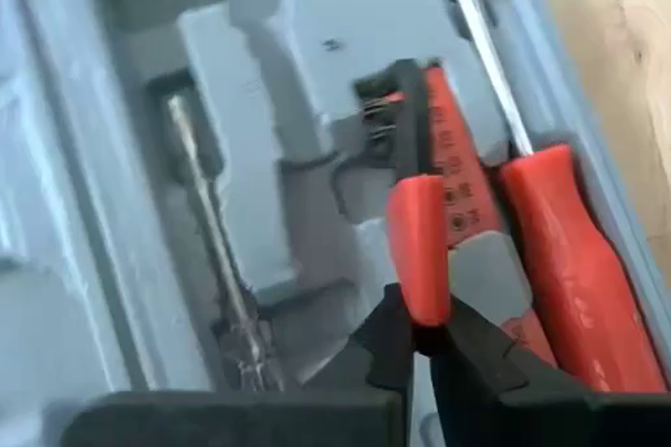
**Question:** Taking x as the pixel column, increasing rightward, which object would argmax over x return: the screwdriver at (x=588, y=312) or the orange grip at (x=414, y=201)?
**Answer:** the screwdriver

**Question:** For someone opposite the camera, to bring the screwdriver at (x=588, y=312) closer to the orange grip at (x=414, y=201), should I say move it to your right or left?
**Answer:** right

